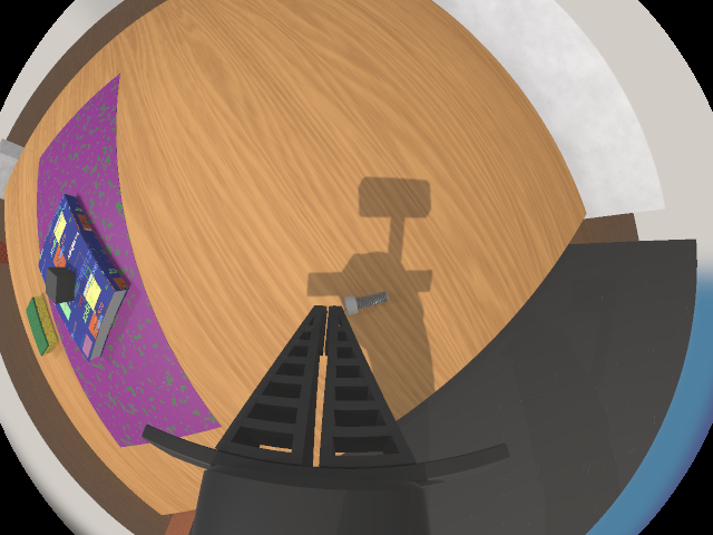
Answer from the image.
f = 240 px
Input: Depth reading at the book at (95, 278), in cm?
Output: 17.1
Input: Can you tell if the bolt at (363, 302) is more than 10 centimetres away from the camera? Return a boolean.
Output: true
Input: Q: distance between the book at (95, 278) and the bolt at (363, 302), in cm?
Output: 33.6
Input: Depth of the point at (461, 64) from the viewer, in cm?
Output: 27.8
